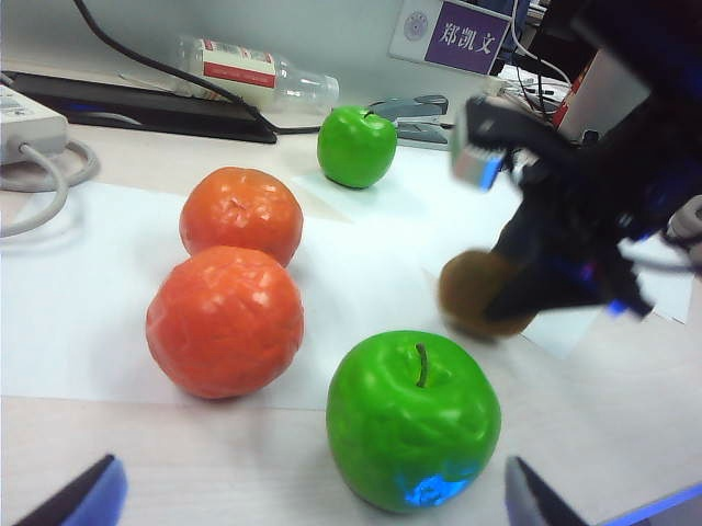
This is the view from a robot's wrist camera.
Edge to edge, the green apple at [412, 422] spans 7.9cm.
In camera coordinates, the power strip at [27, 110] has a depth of 36.9cm.
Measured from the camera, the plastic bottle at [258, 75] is 58.3cm away.
